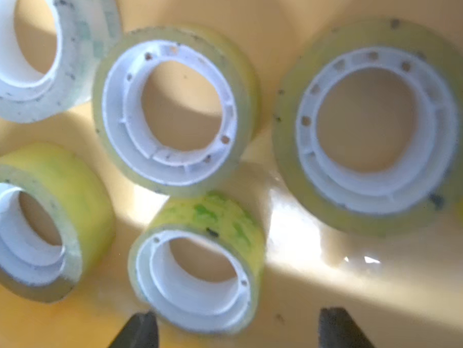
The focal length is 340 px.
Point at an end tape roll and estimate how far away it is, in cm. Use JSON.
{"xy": [164, 169], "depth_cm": 8.6}
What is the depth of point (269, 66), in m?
0.090
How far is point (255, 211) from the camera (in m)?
0.105
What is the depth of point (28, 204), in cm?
11.8
